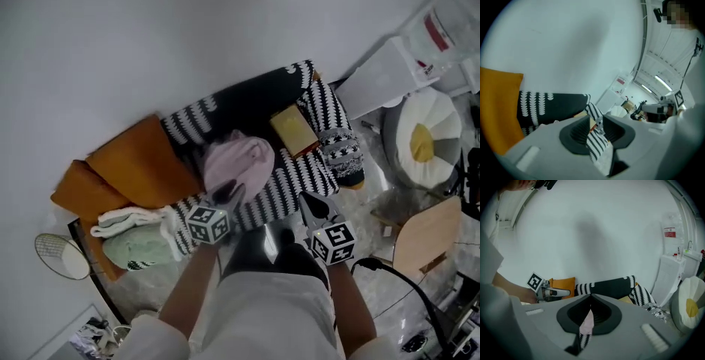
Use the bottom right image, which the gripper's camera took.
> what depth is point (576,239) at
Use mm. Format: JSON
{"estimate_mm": 565}
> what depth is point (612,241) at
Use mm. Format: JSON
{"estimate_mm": 526}
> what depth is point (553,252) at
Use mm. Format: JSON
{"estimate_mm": 648}
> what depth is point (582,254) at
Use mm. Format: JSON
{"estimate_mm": 617}
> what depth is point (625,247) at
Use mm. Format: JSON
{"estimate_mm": 523}
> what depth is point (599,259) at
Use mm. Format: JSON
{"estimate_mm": 607}
